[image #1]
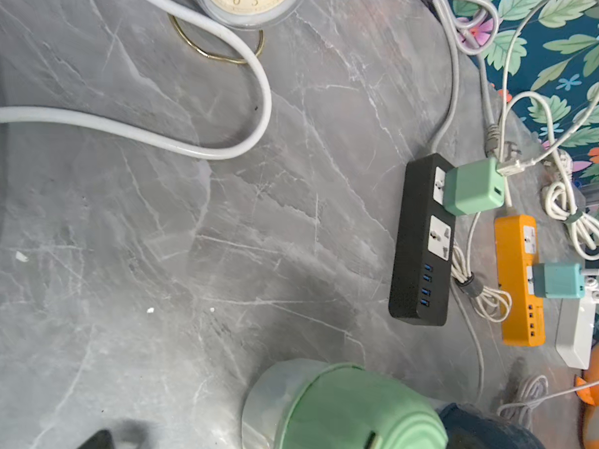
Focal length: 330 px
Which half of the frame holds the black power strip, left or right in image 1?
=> right
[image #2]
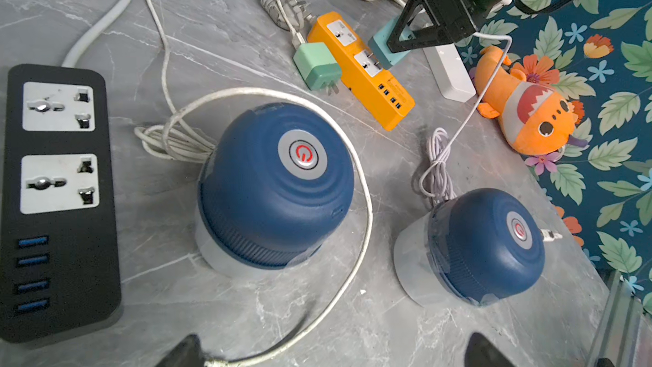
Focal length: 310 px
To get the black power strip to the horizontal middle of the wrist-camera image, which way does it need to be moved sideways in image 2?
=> right
